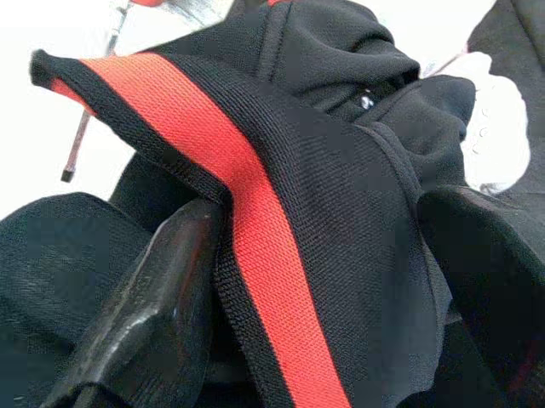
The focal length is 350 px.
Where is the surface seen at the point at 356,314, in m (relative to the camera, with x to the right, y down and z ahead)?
(0.020, 0.028, 0.085)

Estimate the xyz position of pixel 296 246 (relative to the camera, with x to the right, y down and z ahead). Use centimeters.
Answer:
(0.5, 1.0, 8.0)

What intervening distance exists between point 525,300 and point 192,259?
60mm

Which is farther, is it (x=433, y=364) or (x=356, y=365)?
(x=433, y=364)

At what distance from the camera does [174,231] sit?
0.071m

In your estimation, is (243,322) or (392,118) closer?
(243,322)

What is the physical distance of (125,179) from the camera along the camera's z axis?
0.344 feet

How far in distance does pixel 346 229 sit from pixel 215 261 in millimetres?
35

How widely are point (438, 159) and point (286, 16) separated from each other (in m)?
0.078

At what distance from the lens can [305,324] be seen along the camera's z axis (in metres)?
0.076

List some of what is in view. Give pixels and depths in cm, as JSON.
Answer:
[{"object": "black garment", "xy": [341, 169], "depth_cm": 9.4}]

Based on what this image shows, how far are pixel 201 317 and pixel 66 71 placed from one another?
5.8cm

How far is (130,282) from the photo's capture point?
0.062 meters

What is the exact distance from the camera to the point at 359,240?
0.092 meters

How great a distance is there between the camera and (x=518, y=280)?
0.062 meters

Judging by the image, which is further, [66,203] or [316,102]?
[316,102]

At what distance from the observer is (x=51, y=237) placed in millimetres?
82

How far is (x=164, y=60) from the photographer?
85mm
